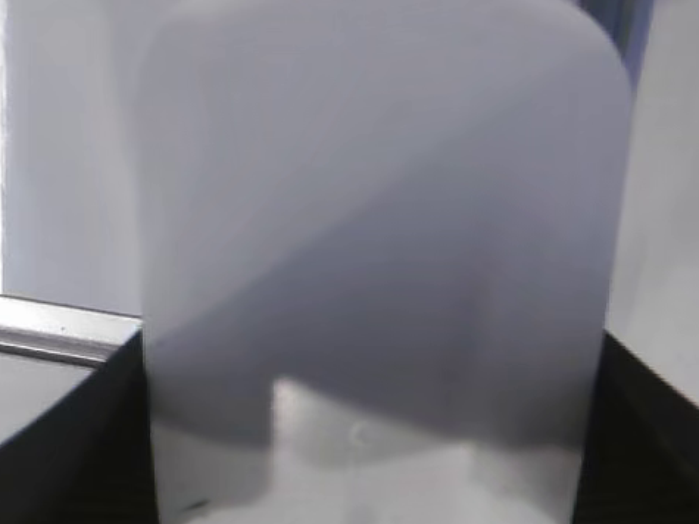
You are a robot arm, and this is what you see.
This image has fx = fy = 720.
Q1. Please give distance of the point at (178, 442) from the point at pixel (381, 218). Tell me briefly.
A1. 0.044 meters

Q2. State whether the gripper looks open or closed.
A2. It looks open.

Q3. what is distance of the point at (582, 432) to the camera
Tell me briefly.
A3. 0.105 meters, roughly.

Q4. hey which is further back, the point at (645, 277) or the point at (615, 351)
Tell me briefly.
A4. Looks like the point at (645, 277).

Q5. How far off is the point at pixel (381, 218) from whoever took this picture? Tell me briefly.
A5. Looks like 0.094 meters.

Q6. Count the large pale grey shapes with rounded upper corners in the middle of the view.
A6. Just one.

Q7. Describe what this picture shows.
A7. A large, blurry, pale grey object with rounded upper corners fills the middle of the view, with dark shapes at the lower left and right edges and a metallic strip on the left.

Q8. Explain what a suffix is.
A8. A suffix is a group of letters added to the end of a word to change its meaning or function.

